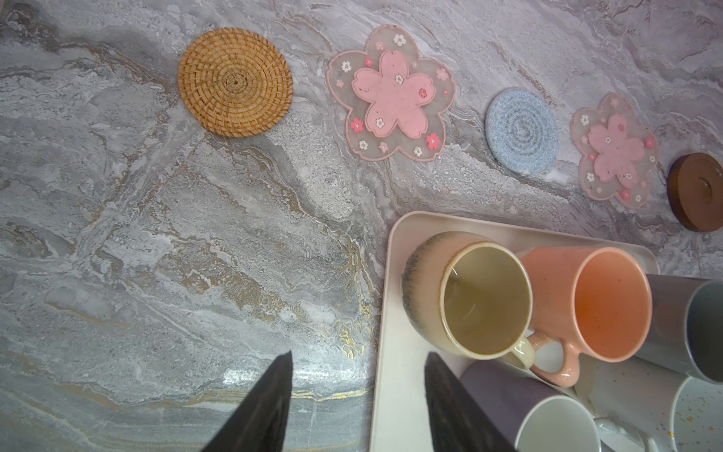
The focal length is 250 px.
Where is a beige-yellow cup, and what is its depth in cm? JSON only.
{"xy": [478, 327], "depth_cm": 23.2}
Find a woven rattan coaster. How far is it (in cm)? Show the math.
Pixel: (234, 74)
Opposite edges: (194, 115), (277, 49)
Span in pixels = sqrt((277 - 194)**2 + (115 - 49)**2) = 106 px
Physical span ~ 10.6 cm
Distance from the camera = focal length * physical span / span in pixels = 250 * 10.6 / 106 = 25.0 cm
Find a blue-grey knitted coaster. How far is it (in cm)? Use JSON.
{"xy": [520, 126], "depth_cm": 32.2}
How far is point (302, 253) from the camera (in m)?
0.262
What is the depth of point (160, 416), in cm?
22.7
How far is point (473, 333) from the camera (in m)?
0.228
